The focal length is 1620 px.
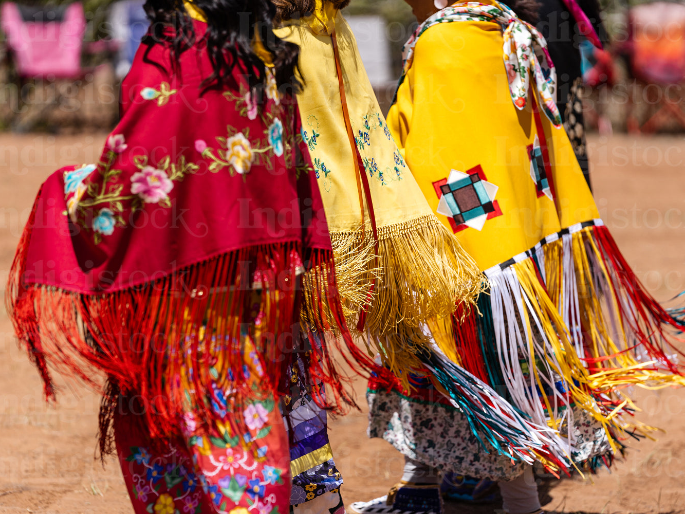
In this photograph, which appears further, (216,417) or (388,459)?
(388,459)

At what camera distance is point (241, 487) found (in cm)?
284

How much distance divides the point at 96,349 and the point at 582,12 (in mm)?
2422

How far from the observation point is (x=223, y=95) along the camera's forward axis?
2798 mm

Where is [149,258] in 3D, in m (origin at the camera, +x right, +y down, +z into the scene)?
(-0.33, 0.00, 2.74)

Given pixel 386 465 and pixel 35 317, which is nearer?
pixel 35 317

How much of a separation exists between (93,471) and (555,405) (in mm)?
1839

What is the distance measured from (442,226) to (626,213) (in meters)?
12.0

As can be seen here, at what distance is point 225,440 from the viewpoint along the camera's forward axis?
284cm

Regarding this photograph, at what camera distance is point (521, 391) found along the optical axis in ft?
13.7

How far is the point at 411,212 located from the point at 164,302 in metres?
0.91

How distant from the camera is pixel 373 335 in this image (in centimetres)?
363

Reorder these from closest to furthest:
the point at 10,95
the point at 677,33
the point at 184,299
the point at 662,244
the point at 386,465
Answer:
the point at 184,299, the point at 386,465, the point at 662,244, the point at 10,95, the point at 677,33

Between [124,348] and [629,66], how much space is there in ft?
73.9

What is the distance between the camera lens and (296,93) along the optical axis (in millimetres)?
3114

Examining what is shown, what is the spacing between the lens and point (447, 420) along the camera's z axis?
451 centimetres

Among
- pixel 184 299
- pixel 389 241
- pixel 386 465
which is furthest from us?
pixel 386 465

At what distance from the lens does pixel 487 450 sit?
169 inches

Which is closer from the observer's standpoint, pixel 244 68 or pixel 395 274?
pixel 244 68

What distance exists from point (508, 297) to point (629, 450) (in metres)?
2.36

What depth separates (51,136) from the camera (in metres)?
19.9

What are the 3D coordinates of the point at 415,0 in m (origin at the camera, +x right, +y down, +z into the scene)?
(0.20, -0.71, 4.49)

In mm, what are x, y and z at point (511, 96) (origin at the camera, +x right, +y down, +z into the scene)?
(441, -419, 4216)
